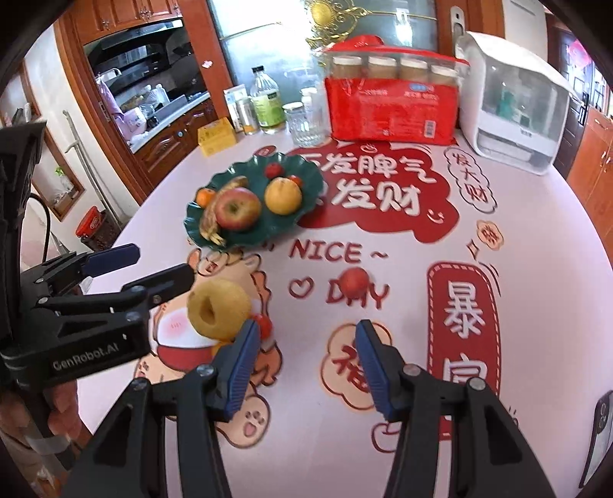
If this photo were rotated 90 degrees clockwise, would the small red fruit located at (354, 280) end up above or below the banana?
[a] above [b] below
b
Someone behind the camera has a finger on the small red fruit located at (354, 280). Should I tell them to slide it right or left to reach the banana?
[a] right [b] left
b
